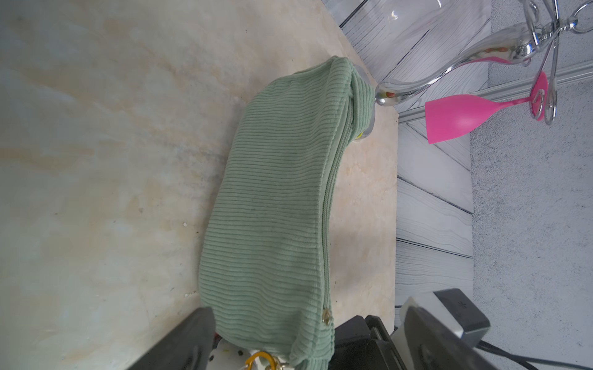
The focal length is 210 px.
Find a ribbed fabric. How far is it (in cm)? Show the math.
Location: (264, 265)
Endpoints: (259, 349), (305, 70)
Span in the image = sqrt((305 - 259)^2 + (349 - 70)^2) = 283 px
True span: about 23.7 cm
Distance from the camera = focal length * true span / span in the image = 210 * 23.7 / 283 = 17.6 cm
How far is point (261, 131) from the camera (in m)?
0.21
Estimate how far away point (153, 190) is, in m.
0.18
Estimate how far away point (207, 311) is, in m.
0.09
